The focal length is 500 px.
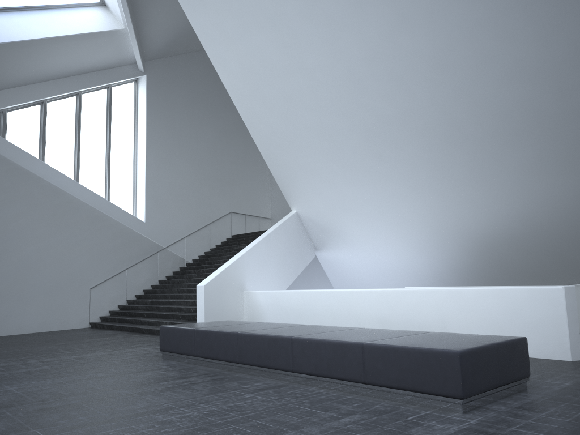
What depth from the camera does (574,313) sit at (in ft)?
24.5

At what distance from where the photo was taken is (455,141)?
10055 millimetres

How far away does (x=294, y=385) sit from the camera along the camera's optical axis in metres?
6.13

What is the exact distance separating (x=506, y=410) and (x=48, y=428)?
4194mm

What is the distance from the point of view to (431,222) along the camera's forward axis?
12784mm

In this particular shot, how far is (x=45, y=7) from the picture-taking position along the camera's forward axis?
14752mm

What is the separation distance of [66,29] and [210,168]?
29.2ft

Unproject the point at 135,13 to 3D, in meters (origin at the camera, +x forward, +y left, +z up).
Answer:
(16.36, 5.03, 6.65)

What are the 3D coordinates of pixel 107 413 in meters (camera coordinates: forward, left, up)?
(5.01, 1.82, -1.95)

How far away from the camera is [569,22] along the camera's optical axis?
22.8ft

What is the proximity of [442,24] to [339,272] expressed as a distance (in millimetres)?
12119

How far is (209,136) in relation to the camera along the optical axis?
2273 cm

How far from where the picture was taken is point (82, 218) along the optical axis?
16757 mm

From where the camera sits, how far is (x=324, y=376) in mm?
5876

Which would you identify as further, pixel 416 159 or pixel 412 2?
pixel 416 159

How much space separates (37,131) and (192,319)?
8436 millimetres

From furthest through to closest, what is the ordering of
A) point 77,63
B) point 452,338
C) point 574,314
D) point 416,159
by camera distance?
point 77,63
point 416,159
point 574,314
point 452,338

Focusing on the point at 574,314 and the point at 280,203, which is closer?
the point at 574,314

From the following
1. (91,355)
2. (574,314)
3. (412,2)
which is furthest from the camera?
(91,355)

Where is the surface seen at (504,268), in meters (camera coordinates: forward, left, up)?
(12.37, -5.28, -1.25)

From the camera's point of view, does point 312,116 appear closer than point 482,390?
No

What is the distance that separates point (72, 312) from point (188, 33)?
11682 mm

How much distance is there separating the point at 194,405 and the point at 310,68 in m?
7.92
